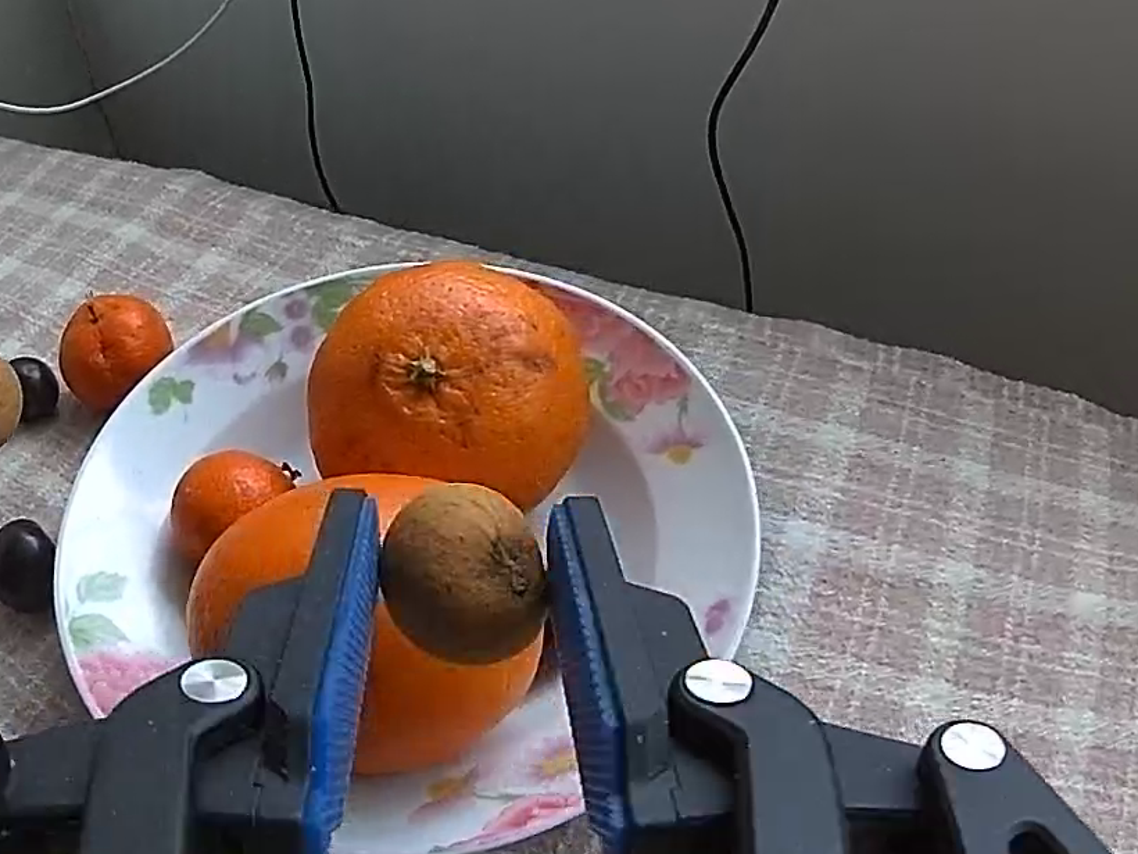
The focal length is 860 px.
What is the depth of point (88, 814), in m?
0.058
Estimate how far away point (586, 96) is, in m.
0.408
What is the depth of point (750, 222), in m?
0.405
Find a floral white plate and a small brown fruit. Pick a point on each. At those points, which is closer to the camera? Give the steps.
Floral white plate: at (665, 457), depth ≈ 22.0 cm
Small brown fruit: at (457, 570), depth ≈ 11.4 cm
Depths: 11.4 < 22.0
Closer to the camera: small brown fruit
